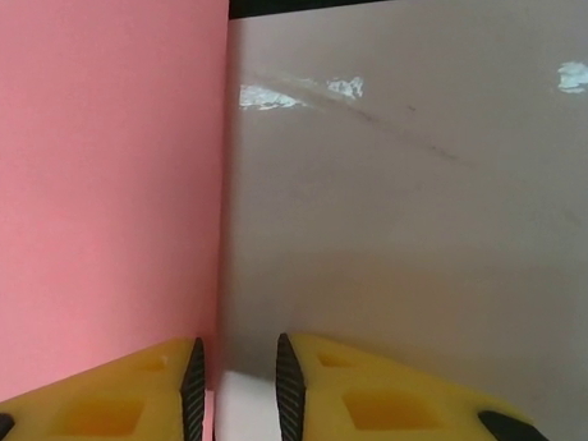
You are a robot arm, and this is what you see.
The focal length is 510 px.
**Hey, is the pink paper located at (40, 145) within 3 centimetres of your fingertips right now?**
No.

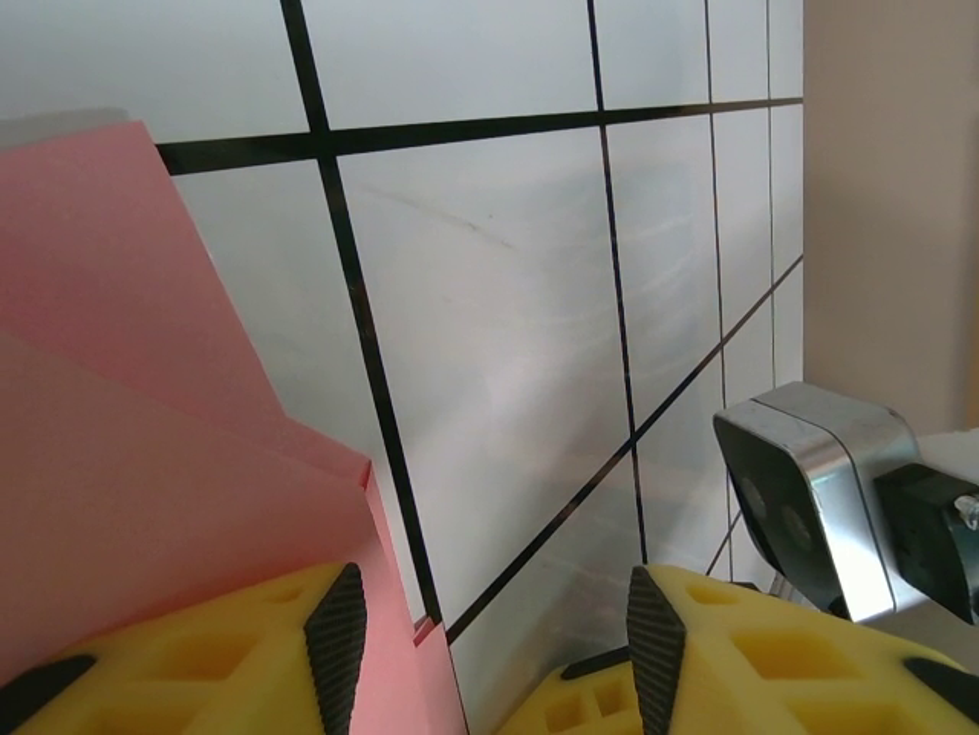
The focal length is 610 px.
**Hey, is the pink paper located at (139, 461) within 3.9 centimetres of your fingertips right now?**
No.

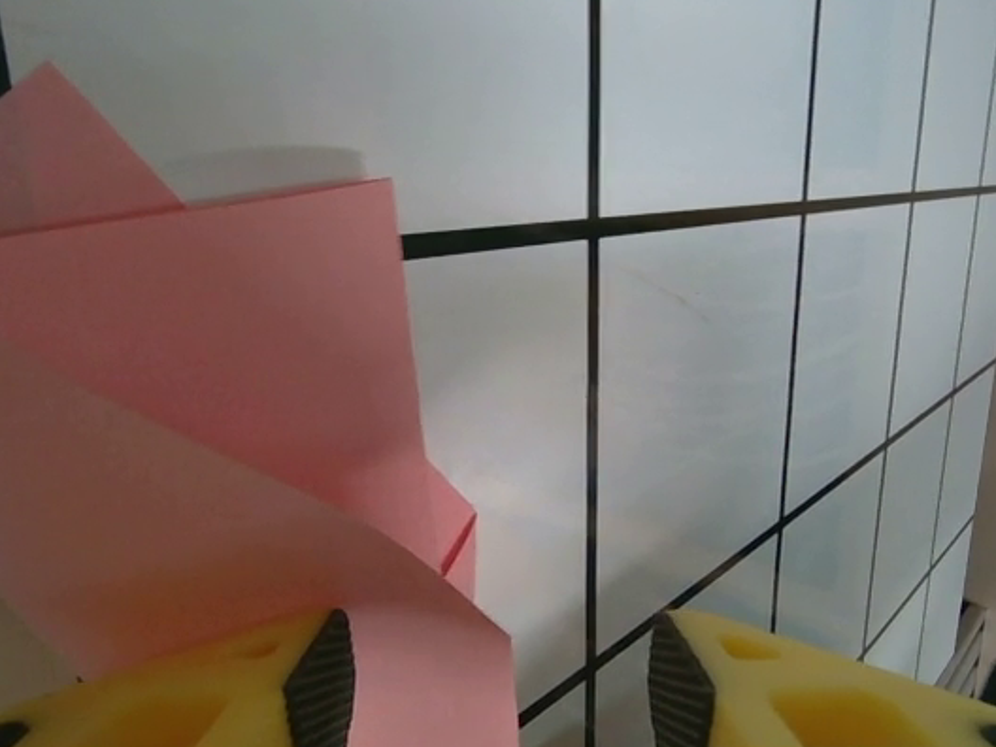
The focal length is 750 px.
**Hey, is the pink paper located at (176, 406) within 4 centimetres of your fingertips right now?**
No.

